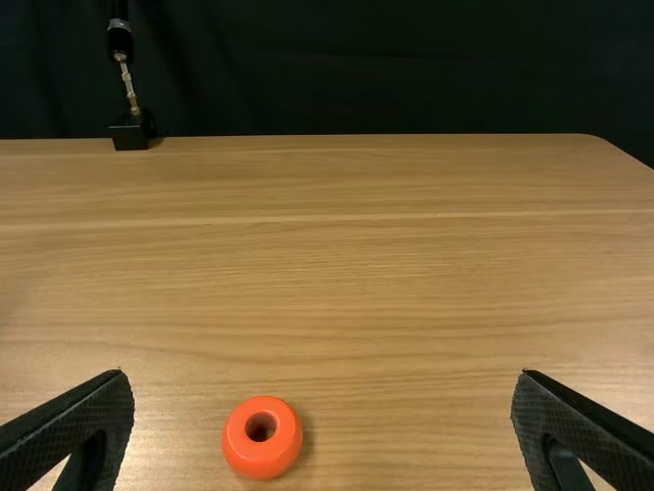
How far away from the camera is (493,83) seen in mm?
651

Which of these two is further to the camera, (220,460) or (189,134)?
(189,134)

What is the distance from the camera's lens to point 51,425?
0.068m

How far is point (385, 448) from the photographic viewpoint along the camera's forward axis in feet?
0.739

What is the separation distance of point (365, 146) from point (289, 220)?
8.40 inches

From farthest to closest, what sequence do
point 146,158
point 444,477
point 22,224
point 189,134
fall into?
point 189,134, point 146,158, point 22,224, point 444,477

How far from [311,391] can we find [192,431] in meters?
0.075

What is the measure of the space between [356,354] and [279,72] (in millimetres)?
532

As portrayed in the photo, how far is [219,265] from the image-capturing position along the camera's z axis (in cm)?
35.5

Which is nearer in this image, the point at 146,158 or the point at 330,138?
the point at 146,158

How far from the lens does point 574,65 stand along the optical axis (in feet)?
2.074

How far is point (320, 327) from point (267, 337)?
4.0cm

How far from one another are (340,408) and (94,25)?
68.2cm

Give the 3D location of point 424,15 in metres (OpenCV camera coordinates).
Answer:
(0.159, -0.355, 0.601)

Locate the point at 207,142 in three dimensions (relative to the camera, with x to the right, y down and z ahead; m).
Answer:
(-0.164, -0.152, 0.576)

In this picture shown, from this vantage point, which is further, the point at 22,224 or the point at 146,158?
the point at 146,158

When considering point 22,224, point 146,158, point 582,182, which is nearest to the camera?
point 22,224

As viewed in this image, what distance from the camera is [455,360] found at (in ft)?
0.899

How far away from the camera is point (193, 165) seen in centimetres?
51.6

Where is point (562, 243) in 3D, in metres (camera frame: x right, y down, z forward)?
(0.235, -0.003, 0.383)

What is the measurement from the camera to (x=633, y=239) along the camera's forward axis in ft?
1.280

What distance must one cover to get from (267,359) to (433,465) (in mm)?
122

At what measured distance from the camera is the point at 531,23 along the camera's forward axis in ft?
1.974
